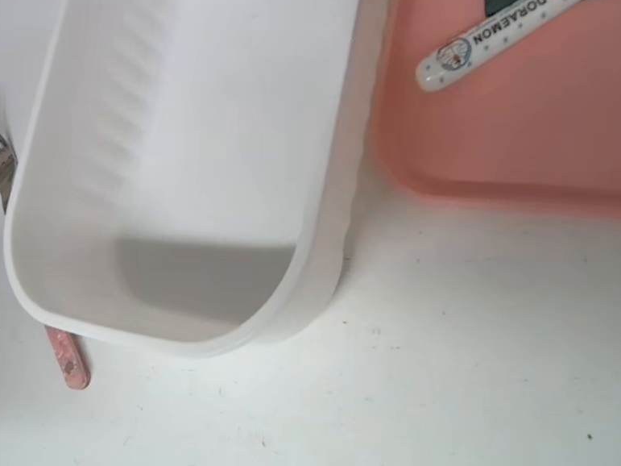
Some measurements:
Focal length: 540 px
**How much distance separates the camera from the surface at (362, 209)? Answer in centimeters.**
It's about 25.6 centimeters away.

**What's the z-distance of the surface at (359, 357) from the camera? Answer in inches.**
I'd say 9.3 inches.

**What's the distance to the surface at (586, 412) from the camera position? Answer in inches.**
Estimated at 8.0 inches.

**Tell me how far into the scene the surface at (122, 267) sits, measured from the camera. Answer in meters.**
About 0.302 meters from the camera.

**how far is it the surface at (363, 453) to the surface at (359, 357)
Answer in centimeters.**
That's roughly 3.7 centimeters.

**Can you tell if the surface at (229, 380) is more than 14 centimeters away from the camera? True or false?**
True

